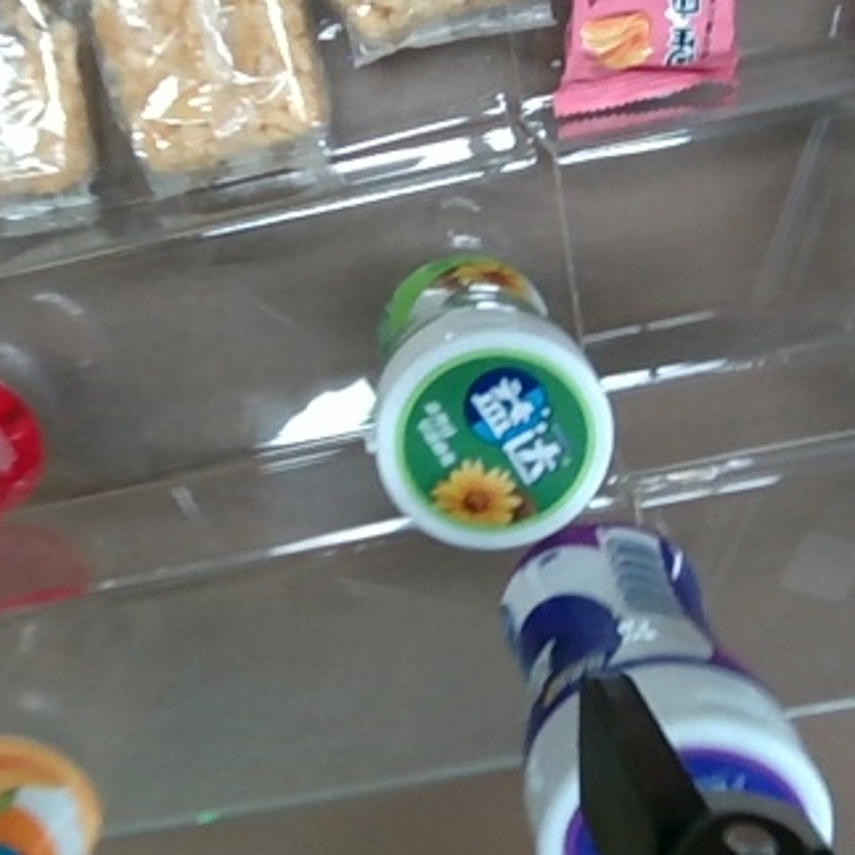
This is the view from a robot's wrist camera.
(1) If arms enter from the left and right edges of the photo and the nearer arm always does the grasp, should the right arm take the blue-lidded bottle at pixel (718, 716)?
Solution: Yes
(2) If the arm reached for the image centre instead of the blue-lidded bottle at pixel (718, 716), which way would it need to shift to reach the blue-lidded bottle at pixel (718, 716), right or left?
Solution: Right
